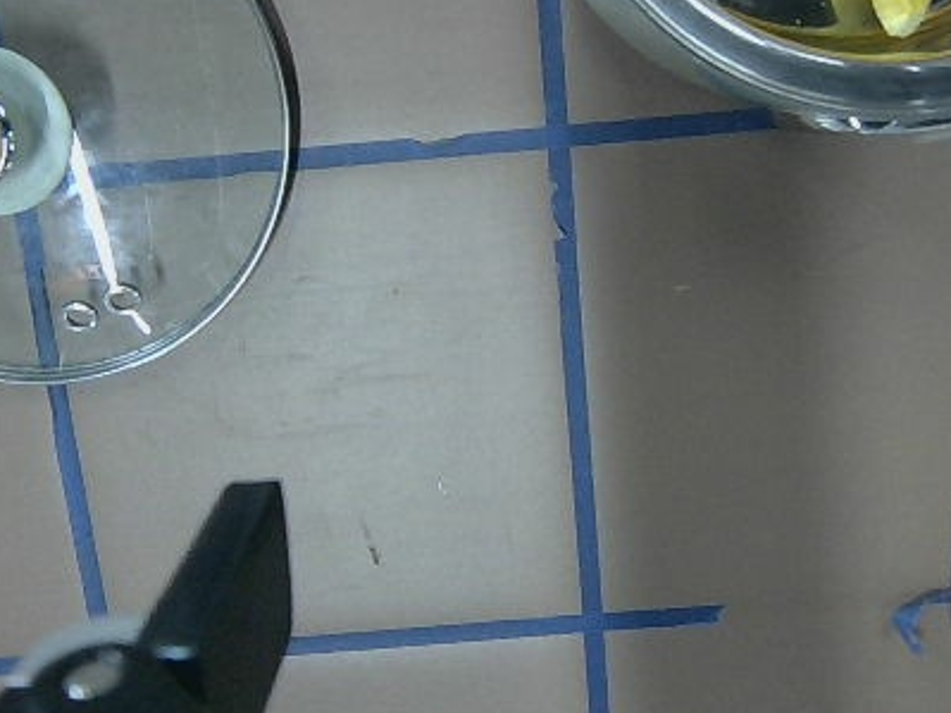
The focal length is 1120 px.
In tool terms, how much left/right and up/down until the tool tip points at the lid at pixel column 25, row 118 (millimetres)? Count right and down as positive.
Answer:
-222, -27
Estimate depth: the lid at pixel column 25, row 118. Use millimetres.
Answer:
442
